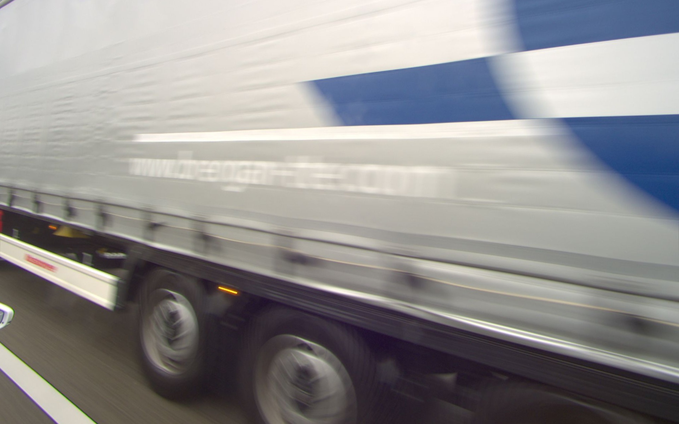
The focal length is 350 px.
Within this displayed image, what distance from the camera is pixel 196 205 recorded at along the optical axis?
240cm

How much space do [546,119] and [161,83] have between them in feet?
8.80

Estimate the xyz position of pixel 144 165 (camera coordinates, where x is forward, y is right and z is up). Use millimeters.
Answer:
(2785, -1570, 434)

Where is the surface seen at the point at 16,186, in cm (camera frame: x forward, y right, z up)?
(424, -395, 42)

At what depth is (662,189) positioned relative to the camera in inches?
41.6

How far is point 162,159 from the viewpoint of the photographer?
109 inches

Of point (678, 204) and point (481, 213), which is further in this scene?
point (481, 213)

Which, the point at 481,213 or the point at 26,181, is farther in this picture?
the point at 26,181

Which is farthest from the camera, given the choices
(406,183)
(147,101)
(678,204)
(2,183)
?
(2,183)

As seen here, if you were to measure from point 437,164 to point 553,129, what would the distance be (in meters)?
0.46

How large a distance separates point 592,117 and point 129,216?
9.26 feet

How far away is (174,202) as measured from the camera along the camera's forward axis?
2534 millimetres

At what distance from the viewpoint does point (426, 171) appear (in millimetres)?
1585

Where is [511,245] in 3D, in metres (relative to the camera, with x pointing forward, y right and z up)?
(1.44, 0.71, -0.09)

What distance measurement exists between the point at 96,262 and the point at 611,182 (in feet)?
10.7

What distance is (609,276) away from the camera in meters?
1.15

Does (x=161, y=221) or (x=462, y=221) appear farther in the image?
(x=161, y=221)

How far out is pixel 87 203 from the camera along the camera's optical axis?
10.4 ft

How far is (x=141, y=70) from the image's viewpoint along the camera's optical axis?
9.23ft

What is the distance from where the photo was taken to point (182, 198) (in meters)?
2.46

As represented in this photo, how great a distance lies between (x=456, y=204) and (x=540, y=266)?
41 centimetres

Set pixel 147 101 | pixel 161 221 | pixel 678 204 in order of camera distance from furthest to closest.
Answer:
1. pixel 147 101
2. pixel 161 221
3. pixel 678 204

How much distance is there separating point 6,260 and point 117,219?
11.6 ft
